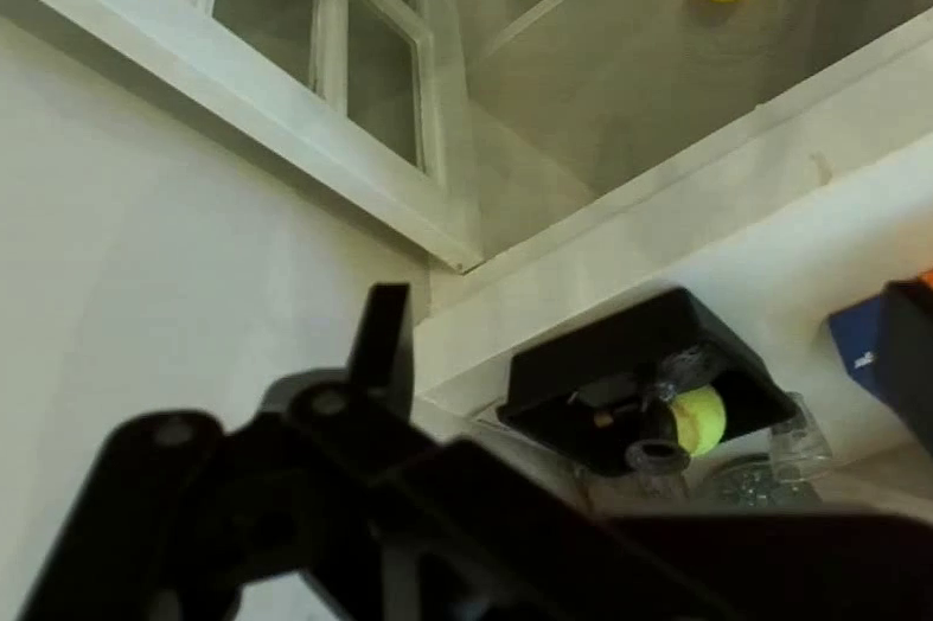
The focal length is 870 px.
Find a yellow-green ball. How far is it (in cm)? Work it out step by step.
Position in the image: (700, 421)
Edge pixels: (692, 389), (708, 453)
Apparent span = √((708 − 692)² + (453 − 389)²) = 66 px
True span ≈ 5.0 cm
Depth = focal length × true span / apparent span = 870 × 5.0 / 66 = 65.9 cm
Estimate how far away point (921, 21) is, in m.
0.550
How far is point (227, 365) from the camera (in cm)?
57.4
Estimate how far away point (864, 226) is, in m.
0.564
